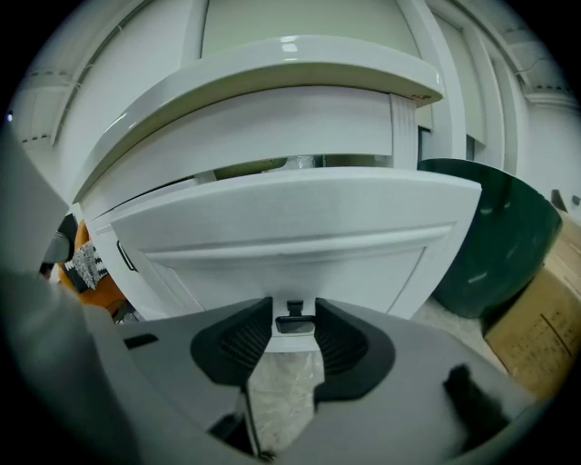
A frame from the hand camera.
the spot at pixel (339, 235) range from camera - 3 inches.
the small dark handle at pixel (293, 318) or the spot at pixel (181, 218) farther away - The small dark handle at pixel (293, 318).
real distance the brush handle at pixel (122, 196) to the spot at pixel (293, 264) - Not in view.
